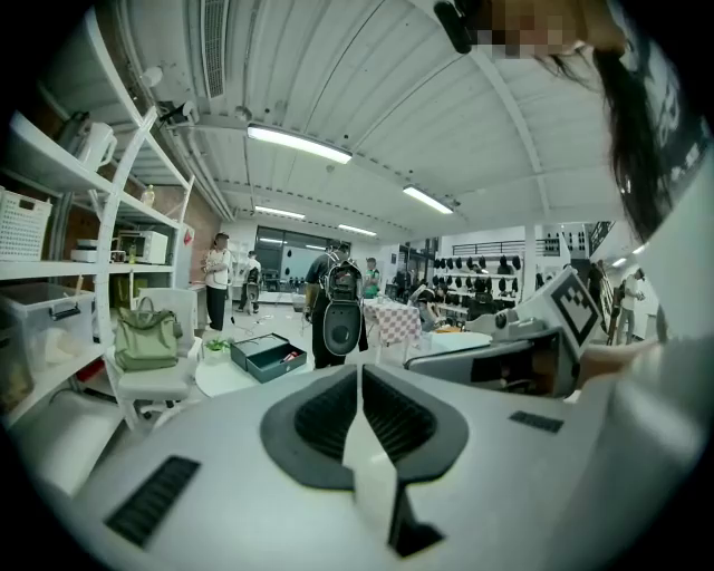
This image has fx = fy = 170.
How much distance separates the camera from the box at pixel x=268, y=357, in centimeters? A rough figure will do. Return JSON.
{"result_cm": 65}

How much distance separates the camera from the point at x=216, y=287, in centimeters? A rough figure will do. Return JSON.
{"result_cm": 214}

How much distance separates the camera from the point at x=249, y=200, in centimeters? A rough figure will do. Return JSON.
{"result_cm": 355}

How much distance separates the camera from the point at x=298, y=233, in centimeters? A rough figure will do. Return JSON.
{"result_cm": 473}

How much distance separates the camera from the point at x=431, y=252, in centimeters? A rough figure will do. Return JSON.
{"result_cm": 502}

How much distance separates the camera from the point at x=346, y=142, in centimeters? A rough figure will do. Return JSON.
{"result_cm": 184}

